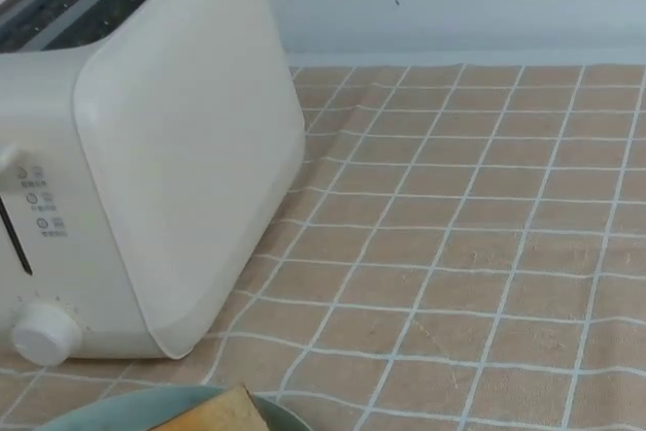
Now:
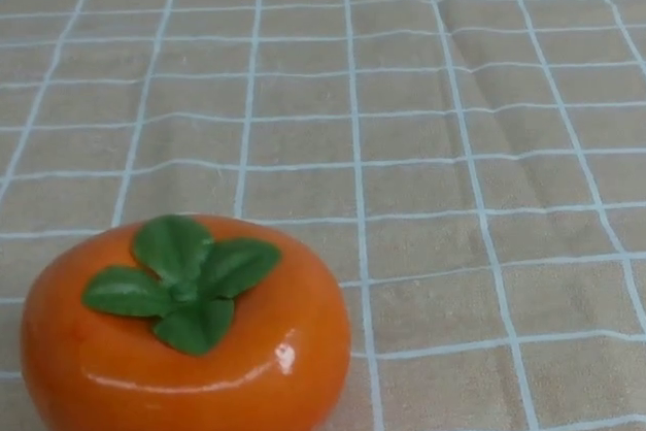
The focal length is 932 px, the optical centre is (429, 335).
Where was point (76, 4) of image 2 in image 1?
[538, 189]
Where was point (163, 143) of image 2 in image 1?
[607, 345]
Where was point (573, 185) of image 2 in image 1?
out of view
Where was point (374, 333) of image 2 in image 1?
out of view
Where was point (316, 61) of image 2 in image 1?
out of view
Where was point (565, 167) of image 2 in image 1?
out of view
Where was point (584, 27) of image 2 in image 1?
out of view
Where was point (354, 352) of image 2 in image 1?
out of view
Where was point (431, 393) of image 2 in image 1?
out of view
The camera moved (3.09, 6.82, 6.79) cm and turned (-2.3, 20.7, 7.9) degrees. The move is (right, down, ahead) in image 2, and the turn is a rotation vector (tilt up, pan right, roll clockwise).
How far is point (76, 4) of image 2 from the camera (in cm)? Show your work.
In image 1: (538, 189)
Lens distortion: small
Corrected for the turn = (538, 189) rotated by (2.3, -20.7, -7.9) degrees = (172, 155)
Shift in y = 155 − 4 = 151 px
Pixels from centre = 155 − 335 = -180 px
Depth = (focal length × move down − pixels from centre × move ahead) ÷ shift = (932 × 6.82 − (-180) × 6.79) ÷ 151 = (6356.24 − (-1222.2)) ÷ 151 = 7578.44 ÷ 151 = 50.2 cm
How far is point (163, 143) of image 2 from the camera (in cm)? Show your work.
In image 1: (607, 345)
Lens distortion: small
Corrected for the turn = (607, 345) rotated by (2.3, -20.7, -7.9) degrees = (265, 306)
Shift in y = 306 − 143 = 163 px
Pixels from centre = 306 − 335 = -29 px
Depth = (focal length × move down − pixels from centre × move ahead) ÷ shift = (932 × 6.82 − (-29) × 6.79) ÷ 163 = (6356.24 − (-196.91)) ÷ 163 = 6553.15 ÷ 163 = 40.2 cm
